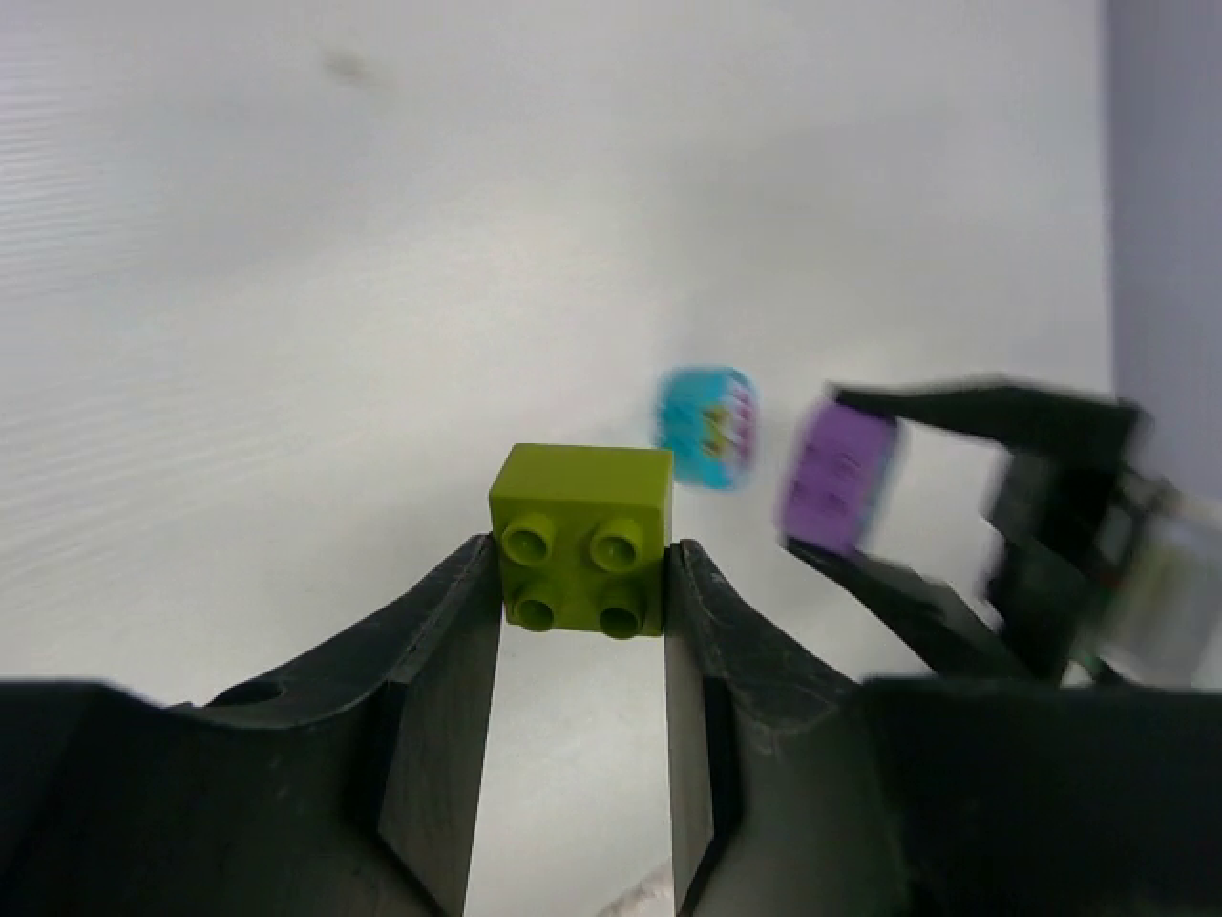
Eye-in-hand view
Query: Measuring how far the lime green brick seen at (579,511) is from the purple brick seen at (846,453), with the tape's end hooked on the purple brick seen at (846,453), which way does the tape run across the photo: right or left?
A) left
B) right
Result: A) left
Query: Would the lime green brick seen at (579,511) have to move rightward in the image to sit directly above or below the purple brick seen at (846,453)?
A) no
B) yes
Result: B) yes
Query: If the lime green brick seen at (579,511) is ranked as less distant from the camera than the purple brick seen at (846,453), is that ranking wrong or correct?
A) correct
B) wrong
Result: A) correct
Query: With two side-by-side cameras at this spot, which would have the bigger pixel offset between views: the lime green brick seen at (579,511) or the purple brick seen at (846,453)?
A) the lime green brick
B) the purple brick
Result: A) the lime green brick
